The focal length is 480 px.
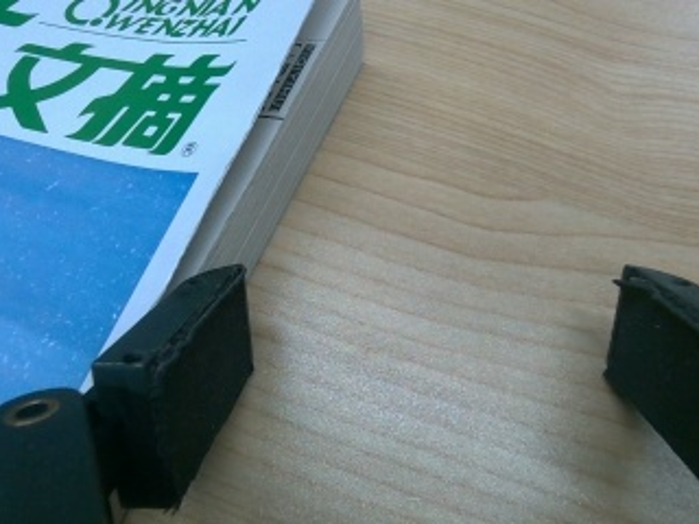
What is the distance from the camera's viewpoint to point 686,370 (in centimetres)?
6.4

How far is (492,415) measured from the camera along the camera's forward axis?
3.74 inches

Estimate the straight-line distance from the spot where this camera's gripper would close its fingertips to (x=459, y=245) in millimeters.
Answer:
14

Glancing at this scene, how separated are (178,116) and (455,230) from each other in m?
0.070

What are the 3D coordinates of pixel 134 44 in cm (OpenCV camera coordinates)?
(-5.6, -5.7, 12.8)

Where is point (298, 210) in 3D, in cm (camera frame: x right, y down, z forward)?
(-1.3, -1.3, 12.3)

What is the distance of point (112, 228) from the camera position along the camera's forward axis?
0.323 ft

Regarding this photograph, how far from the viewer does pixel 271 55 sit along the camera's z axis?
0.111 m

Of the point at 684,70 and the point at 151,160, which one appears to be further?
the point at 684,70

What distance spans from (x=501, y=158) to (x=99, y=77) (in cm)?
10.5

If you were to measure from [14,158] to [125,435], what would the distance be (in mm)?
82

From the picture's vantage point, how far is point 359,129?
135mm

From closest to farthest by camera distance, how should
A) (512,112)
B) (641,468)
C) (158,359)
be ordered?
(158,359), (641,468), (512,112)

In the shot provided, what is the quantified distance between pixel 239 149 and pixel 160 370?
54 millimetres

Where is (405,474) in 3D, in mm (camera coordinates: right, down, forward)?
(11, 41, 92)

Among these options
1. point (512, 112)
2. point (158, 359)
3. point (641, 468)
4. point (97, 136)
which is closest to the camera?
point (158, 359)

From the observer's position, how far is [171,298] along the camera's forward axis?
76 mm

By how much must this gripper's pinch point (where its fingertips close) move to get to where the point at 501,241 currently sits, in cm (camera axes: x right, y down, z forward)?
(1.9, -1.2, 0.3)

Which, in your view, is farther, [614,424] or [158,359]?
[614,424]

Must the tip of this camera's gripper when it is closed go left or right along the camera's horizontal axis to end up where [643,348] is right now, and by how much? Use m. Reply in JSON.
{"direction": "right", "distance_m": 0.030}

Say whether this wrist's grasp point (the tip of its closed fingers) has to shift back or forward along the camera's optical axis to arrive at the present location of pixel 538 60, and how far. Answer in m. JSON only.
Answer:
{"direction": "forward", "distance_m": 0.032}

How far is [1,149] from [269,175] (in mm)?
62

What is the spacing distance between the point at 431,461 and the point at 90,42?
0.135 meters

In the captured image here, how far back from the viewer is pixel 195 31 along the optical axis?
0.125 metres

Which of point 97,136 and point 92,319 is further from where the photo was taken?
point 97,136

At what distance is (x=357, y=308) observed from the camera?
0.109m

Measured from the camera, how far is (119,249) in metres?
0.095
